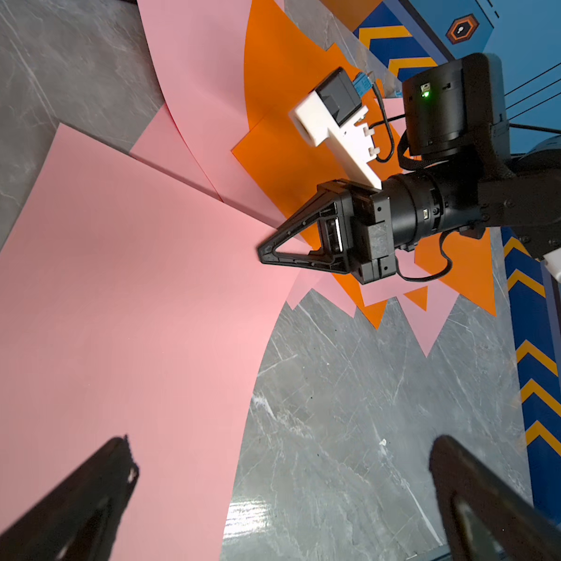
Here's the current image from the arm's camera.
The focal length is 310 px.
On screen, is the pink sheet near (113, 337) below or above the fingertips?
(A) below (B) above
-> B
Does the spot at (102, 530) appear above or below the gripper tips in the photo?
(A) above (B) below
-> B
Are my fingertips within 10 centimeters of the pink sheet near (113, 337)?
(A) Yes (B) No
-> B
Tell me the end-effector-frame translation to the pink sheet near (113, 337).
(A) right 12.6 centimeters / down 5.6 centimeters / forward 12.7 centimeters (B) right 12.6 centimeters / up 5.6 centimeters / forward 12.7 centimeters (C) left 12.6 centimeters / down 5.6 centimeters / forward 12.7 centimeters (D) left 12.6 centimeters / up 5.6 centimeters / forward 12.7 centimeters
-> C
